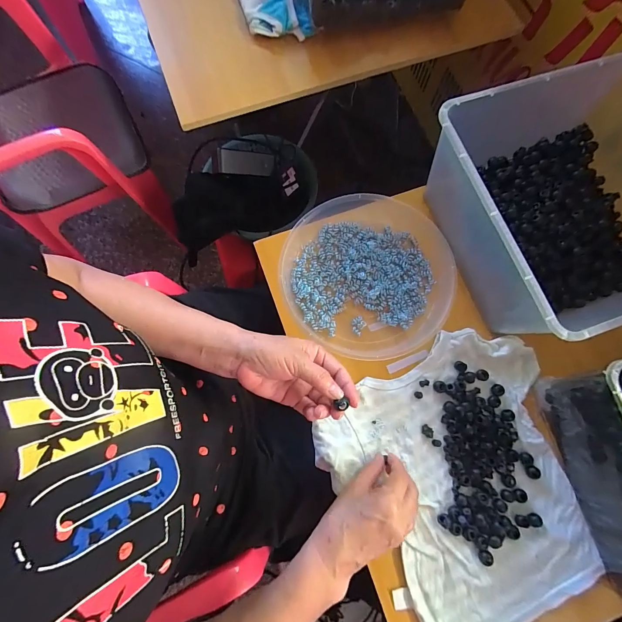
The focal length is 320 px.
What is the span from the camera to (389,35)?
0.51 m

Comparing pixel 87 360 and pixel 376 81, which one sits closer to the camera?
pixel 87 360

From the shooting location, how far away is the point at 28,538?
0.557 feet

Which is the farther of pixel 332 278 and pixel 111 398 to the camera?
pixel 332 278

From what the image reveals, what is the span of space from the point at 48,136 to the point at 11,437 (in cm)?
59.2

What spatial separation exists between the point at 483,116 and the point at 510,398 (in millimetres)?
367

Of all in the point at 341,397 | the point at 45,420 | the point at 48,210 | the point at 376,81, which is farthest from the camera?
the point at 376,81

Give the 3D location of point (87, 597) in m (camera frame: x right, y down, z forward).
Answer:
(-0.132, 0.169, 0.190)

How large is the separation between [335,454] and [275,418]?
0.388 ft

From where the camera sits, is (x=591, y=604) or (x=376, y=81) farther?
(x=376, y=81)

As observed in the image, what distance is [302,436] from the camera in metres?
0.48

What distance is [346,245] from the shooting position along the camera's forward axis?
0.47 metres

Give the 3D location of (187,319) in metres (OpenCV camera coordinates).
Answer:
(-0.135, 0.010, 0.354)

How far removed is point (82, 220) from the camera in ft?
3.47

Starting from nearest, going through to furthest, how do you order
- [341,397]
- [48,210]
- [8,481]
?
[8,481] → [341,397] → [48,210]

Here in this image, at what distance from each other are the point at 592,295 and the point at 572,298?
0.04 metres

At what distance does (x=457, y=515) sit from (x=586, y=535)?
164 millimetres

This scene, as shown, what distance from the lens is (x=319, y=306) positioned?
0.45 meters

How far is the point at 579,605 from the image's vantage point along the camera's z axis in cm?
38.5

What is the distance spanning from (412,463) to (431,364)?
0.423 ft

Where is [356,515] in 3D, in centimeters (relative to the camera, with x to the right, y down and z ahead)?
(4.6, 20.5, 32.2)

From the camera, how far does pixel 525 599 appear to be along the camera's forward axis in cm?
37.5

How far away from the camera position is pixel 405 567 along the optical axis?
0.38 meters
